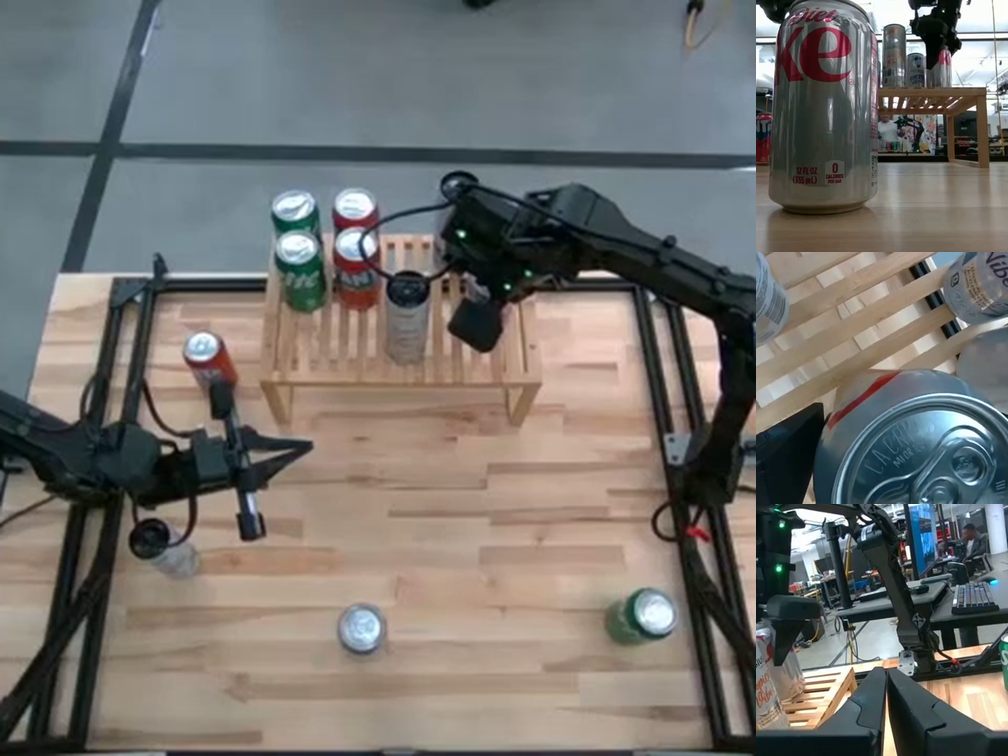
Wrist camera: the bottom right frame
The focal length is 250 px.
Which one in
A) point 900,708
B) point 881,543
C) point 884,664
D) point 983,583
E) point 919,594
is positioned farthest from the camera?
point 983,583

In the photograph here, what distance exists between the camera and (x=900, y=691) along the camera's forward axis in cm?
8.2

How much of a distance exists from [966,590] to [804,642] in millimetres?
3442

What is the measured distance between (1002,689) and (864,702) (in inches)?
22.77

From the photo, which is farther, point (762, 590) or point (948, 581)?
point (948, 581)

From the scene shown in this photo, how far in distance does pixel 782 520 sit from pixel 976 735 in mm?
368

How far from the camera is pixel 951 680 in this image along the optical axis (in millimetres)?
654

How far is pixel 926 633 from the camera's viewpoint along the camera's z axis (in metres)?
0.650

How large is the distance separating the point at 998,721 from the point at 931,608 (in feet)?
1.998

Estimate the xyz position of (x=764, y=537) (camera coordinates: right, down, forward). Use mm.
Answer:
(-157, -124, 326)

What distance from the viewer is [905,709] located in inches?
2.96

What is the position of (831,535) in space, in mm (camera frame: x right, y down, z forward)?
(-230, -421, 1110)

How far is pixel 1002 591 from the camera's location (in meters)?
1.124

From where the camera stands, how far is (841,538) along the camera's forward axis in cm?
112.8

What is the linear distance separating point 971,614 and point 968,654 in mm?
231

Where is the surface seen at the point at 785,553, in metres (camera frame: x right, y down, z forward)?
(-0.136, -0.108, 0.346)

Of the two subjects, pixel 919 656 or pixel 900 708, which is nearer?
pixel 900 708

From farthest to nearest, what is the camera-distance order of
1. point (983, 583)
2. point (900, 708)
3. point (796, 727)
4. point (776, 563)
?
point (983, 583) → point (776, 563) → point (796, 727) → point (900, 708)

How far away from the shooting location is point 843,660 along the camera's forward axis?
3238mm

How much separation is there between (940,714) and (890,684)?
0.027 m

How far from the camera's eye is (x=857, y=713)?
65 mm

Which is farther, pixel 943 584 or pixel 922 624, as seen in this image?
pixel 943 584

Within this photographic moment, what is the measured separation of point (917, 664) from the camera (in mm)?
703
